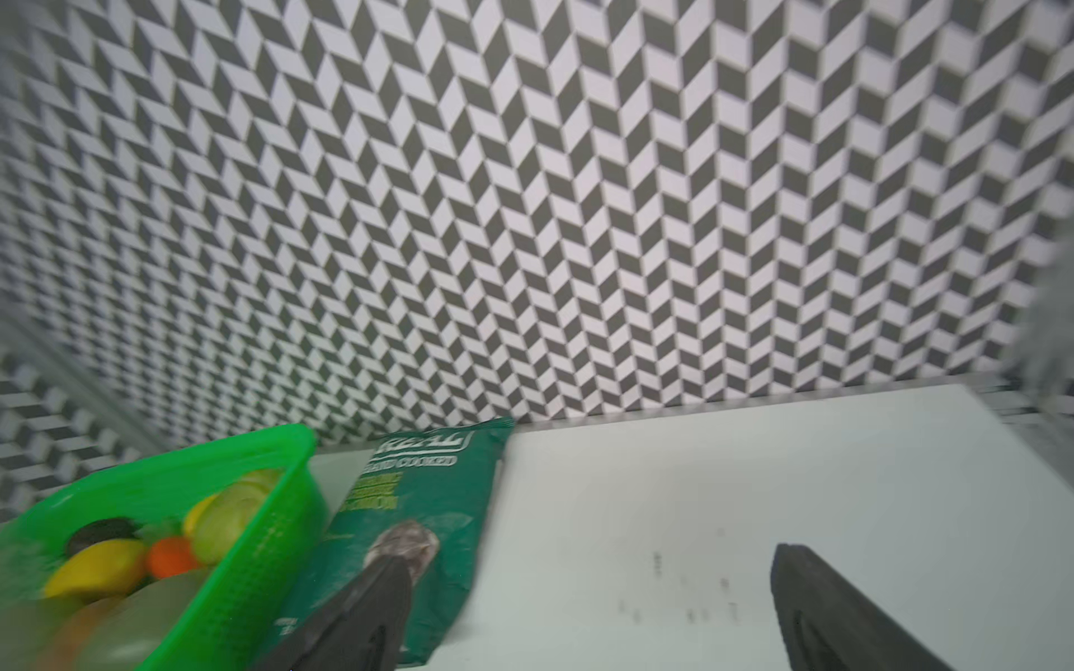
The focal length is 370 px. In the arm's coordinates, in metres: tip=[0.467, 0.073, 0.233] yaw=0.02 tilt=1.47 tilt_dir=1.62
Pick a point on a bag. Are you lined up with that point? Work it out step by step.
Bag: pixel (415, 504)
Where the gripper would land, going straight down: below the picture
Error right in the picture: about -0.194 m
Error up in the picture: about 0.178 m
Picture right, in the arm's axes = (cos(yaw), sin(yaw)) = (cos(0.02), sin(0.02)) = (1.000, 0.020)
Picture up, in the arm's axes = (-sin(yaw), cos(yaw)) = (-0.020, 1.000)
Move = error right * picture right + error up * picture up = -0.194 * (1.000, 0.020) + 0.178 * (-0.020, 1.000) = (-0.198, 0.174) m
Goal = tip + move = (0.467, 0.073) + (-0.198, 0.174) = (0.269, 0.247) m
Distance to move = sqrt((-0.198)^2 + 0.174^2) = 0.264 m
Lined up (within 0.02 m)? 0.264 >= 0.02, so no
